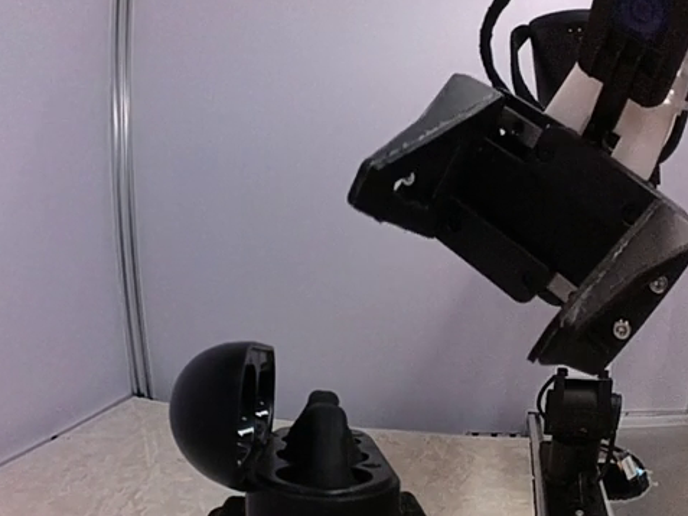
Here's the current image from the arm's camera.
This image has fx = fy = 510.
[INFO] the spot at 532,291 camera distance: 18.4 centimetres
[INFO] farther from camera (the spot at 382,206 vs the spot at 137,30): the spot at 137,30
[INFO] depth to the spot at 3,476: 55.3 centimetres
